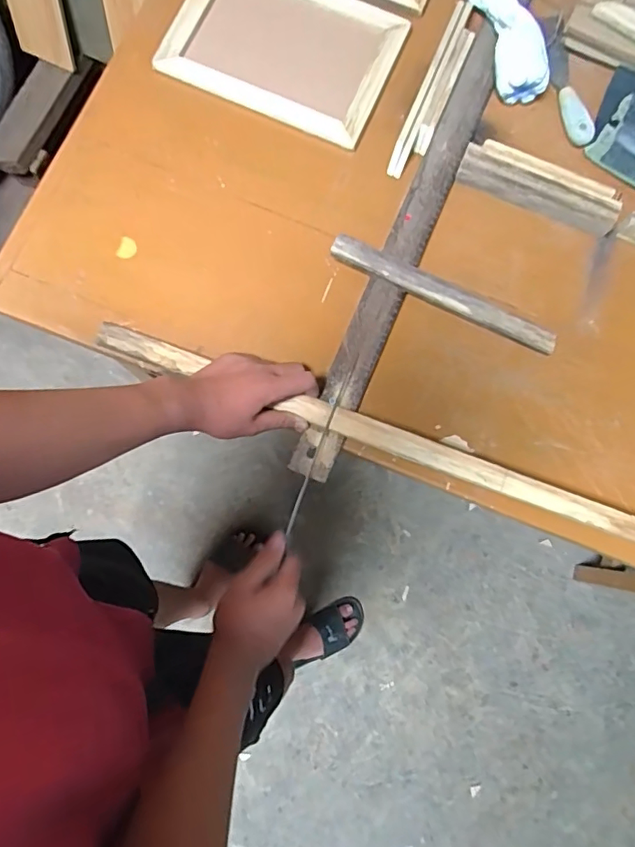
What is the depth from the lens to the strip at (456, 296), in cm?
64.7
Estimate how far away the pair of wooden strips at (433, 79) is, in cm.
69.3
